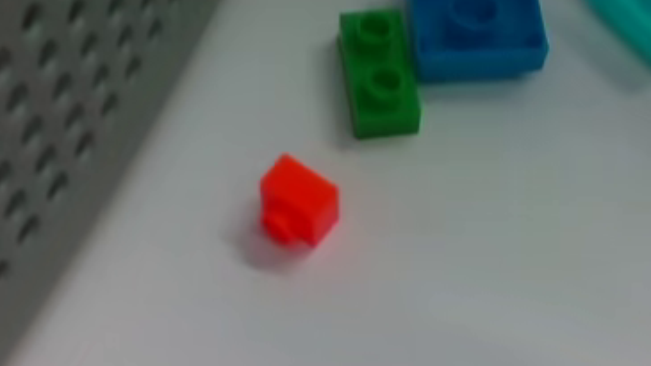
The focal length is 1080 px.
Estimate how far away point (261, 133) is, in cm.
26.3
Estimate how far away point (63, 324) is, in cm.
23.9
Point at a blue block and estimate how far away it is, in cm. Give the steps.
Pixel: (477, 13)
Endpoints: (411, 20), (539, 12)
Span in the image = sqrt((539 - 411)**2 + (20 - 12)**2) = 128 px
Physical span ~ 3.2 cm
Distance from the camera = focal length * physical span / span in the image = 1080 * 3.2 / 128 = 27.0 cm
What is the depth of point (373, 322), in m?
0.238
